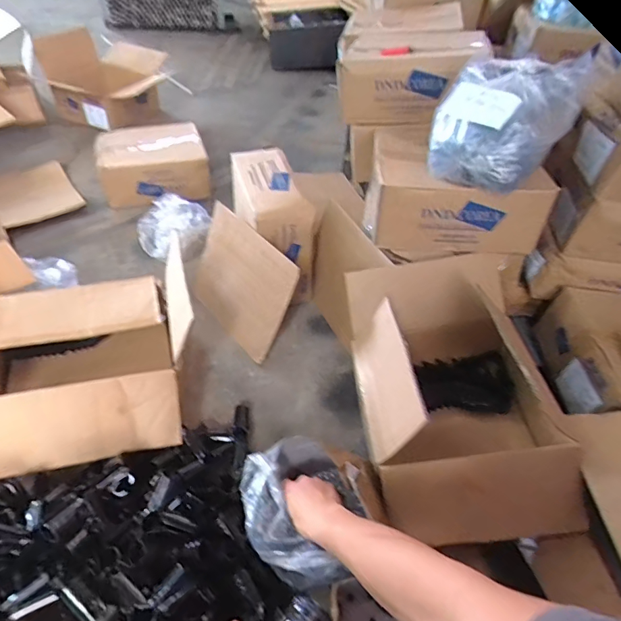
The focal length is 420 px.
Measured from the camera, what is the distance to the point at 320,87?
237.1 cm

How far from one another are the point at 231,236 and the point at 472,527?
2.484 ft

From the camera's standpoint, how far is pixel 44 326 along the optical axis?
0.84 meters

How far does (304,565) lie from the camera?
22.82 inches

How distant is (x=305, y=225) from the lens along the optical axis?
975 millimetres

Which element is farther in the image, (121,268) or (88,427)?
(121,268)

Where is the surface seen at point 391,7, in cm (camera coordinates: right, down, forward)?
(28.5, -107.2, 148.2)

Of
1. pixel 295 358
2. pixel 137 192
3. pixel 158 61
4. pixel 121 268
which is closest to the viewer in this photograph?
pixel 295 358

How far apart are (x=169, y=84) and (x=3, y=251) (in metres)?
1.62

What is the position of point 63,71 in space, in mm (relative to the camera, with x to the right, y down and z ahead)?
(-1187, -1151, 2017)

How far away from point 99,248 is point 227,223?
18.77 inches

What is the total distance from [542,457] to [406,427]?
21.2 centimetres

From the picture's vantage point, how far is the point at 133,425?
2.450ft

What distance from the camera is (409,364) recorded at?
664 mm

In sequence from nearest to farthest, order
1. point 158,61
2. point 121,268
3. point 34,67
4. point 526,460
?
1. point 526,460
2. point 121,268
3. point 34,67
4. point 158,61

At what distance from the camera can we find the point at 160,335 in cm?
94.9

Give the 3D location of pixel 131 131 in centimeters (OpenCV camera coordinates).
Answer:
(-64.6, -64.6, 151.7)

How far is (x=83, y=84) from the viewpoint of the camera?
6.737ft

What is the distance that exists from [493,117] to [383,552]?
27.34 inches

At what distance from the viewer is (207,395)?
2.961 feet

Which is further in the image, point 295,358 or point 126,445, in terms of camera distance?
point 295,358

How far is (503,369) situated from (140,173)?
1.24 meters

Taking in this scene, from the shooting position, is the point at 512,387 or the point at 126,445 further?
the point at 512,387
